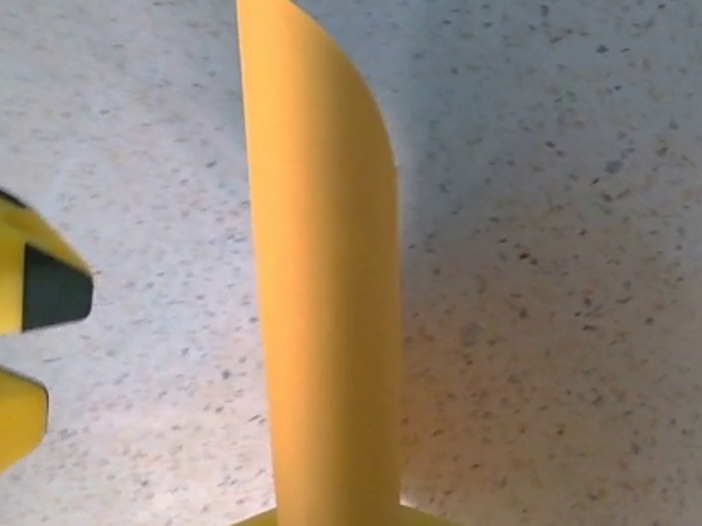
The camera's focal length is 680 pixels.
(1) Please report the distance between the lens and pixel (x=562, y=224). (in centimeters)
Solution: 22.3 cm
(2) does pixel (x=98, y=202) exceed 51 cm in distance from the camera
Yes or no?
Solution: No
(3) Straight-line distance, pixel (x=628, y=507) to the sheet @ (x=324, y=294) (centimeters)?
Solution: 18.4 cm
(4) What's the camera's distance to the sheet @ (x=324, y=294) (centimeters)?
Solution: 5.6 cm
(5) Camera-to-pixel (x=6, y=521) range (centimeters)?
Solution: 38.2 cm
